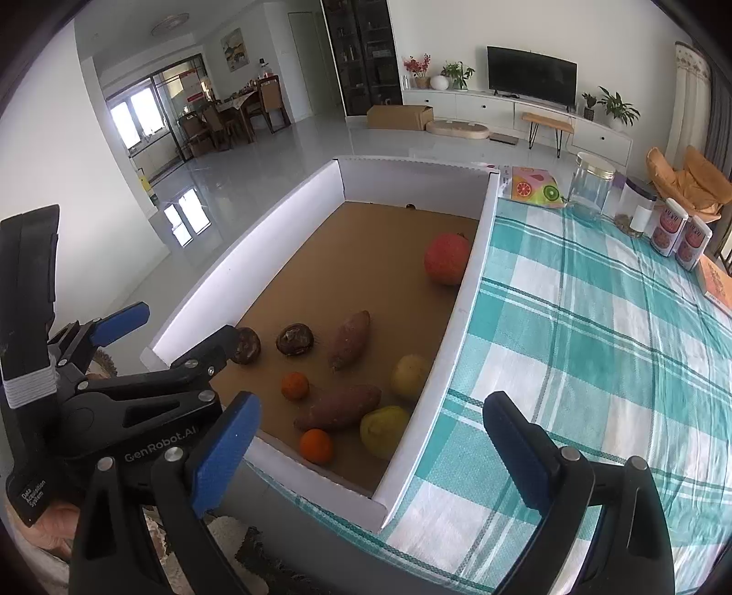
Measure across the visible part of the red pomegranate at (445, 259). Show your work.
Actual size ≈ 6.7 cm
Endpoints: (439, 283), (453, 233)
Size in pixels = √((453 − 439)² + (283 − 233)²) = 52 px
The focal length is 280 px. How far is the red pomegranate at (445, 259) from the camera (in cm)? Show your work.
Depth = focal length × actual size / size in pixels = 280 × 6.7 / 52 = 36.1 cm
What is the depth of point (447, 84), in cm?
205.5
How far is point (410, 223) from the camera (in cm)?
46.8
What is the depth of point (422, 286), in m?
0.38
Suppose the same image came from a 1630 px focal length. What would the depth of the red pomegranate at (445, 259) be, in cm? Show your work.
Depth = focal length × actual size / size in pixels = 1630 × 6.7 / 52 = 210.0 cm
